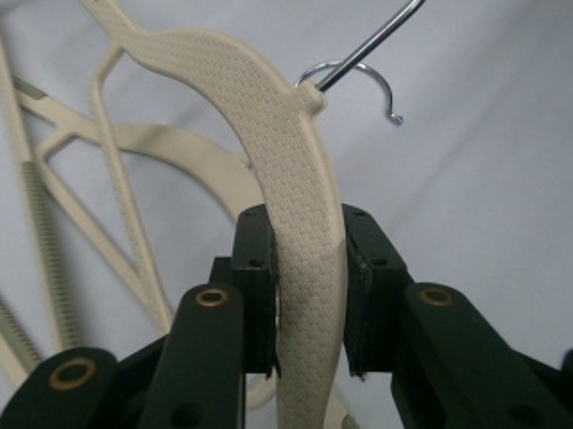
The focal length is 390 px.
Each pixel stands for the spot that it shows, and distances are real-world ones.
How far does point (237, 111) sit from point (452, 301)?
57mm

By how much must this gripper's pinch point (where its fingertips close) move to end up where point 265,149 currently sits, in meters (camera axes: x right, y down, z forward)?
(-0.007, -0.022, -0.028)

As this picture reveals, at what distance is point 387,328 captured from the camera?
0.07 meters

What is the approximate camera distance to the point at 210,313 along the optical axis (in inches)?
2.33

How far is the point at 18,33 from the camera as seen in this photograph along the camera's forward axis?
21.2 centimetres

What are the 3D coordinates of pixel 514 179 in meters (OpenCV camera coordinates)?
(0.099, -0.015, 0.174)

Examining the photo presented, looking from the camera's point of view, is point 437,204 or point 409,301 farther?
point 437,204

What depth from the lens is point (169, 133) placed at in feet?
0.60

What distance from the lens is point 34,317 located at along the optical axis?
15.3cm

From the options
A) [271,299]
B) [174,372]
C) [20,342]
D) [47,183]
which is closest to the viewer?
[174,372]

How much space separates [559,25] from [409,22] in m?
0.07

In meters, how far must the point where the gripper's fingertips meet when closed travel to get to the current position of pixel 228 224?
0.06

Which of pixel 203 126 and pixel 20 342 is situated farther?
pixel 203 126

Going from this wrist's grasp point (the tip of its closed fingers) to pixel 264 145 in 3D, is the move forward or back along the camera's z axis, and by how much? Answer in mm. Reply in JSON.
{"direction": "back", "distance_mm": 28}

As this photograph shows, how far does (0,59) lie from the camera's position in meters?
0.20

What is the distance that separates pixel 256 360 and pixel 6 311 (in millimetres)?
138

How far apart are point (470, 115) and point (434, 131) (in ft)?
0.06

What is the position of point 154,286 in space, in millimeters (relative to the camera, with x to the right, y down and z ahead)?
(-54, 30, 155)

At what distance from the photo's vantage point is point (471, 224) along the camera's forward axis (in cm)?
16.7

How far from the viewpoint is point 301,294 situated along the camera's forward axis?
0.08m

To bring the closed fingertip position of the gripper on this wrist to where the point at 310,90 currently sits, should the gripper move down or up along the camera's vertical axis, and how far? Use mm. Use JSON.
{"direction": "up", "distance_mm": 34}

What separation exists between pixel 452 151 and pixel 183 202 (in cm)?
12.3

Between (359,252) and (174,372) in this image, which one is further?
(359,252)

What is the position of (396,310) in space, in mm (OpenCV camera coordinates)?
(19, 17, 69)

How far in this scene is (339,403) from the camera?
14.0cm

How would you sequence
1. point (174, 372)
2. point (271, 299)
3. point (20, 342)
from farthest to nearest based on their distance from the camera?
1. point (20, 342)
2. point (271, 299)
3. point (174, 372)

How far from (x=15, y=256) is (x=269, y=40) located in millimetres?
163
